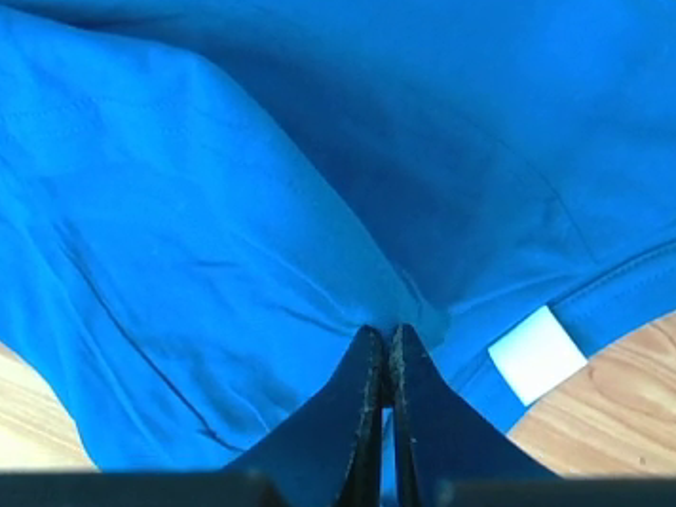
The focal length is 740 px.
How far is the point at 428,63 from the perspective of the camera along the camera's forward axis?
218 millimetres

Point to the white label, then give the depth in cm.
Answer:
(538, 356), 24.0 cm

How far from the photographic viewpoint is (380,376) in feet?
0.381

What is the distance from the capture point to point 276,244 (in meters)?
0.228

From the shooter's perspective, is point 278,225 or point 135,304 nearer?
point 278,225

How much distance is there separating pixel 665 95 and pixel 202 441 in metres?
0.190

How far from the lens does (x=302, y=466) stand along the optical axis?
8.1 centimetres

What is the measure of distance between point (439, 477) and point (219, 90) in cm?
16.1

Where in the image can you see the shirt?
(230,75)

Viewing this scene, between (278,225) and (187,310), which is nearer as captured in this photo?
(278,225)

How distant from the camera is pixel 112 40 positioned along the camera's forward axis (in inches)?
8.67

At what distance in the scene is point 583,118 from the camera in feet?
0.707

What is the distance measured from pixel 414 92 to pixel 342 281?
0.203ft

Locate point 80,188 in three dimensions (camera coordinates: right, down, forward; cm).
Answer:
(-8.2, -2.1, 24.1)

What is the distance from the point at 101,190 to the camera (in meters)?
0.240

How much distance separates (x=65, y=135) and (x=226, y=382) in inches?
3.75

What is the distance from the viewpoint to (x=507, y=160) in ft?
0.734

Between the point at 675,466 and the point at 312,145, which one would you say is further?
the point at 675,466

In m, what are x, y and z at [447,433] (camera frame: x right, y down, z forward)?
(0.014, 0.022, 0.090)
